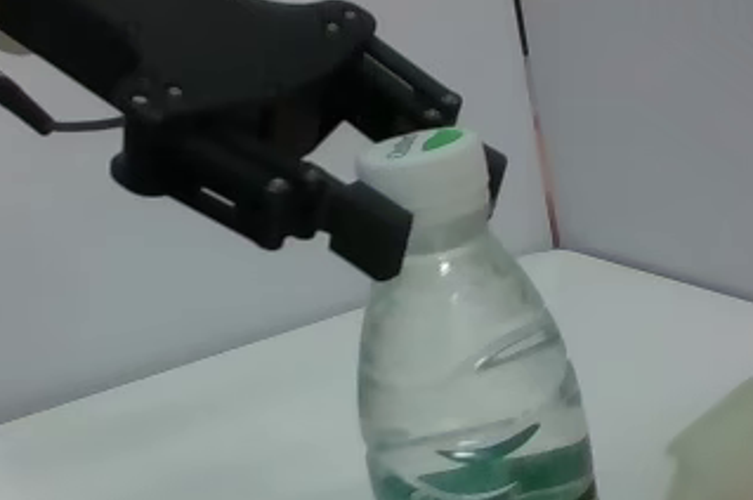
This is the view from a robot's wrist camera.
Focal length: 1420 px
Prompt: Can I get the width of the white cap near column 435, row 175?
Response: 3.0 cm

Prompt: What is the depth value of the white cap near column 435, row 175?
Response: 37.0 cm

